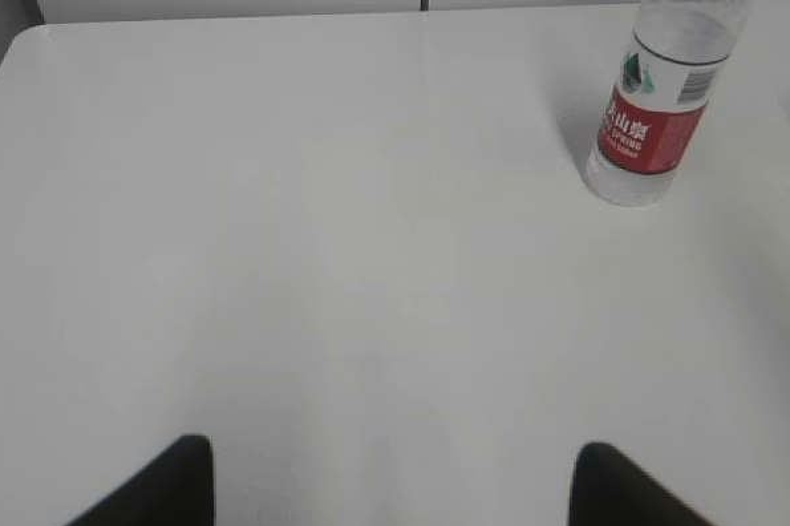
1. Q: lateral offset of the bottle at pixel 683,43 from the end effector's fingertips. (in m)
right 0.16 m
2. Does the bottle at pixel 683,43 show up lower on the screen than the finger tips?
no
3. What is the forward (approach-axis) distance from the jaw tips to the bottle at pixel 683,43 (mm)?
about 300 mm
